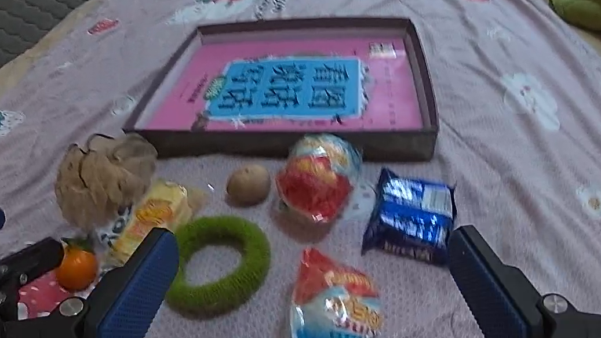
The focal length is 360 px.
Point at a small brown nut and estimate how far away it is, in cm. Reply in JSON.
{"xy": [248, 184], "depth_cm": 26.2}
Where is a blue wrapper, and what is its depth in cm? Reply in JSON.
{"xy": [409, 216], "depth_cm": 22.8}
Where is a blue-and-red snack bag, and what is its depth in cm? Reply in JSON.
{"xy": [334, 323], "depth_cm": 14.9}
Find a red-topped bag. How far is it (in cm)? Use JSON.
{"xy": [316, 181], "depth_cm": 23.2}
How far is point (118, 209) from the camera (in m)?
0.273
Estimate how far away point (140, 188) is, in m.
0.279
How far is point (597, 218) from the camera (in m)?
0.214
